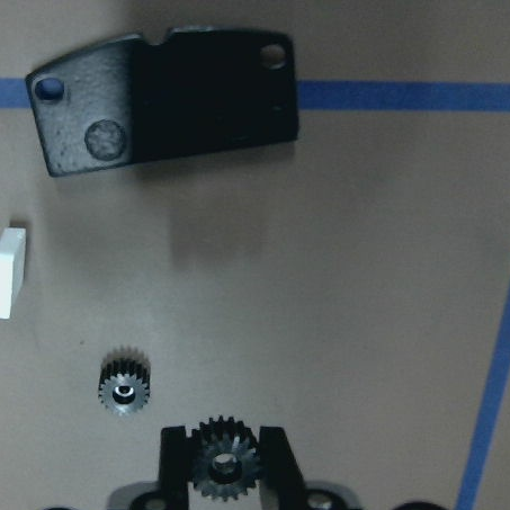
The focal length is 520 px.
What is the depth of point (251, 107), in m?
0.18
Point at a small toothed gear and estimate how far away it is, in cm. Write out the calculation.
Pixel: (227, 466)
Edge pixels: (226, 420), (226, 500)
Apparent span = 500 - 420 = 80 px
Real span ≈ 2.3 cm
Depth = focal length · real span / apparent span = 520 · 2.3 / 80 = 14.9 cm
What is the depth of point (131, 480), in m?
0.25
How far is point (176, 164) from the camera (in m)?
0.19
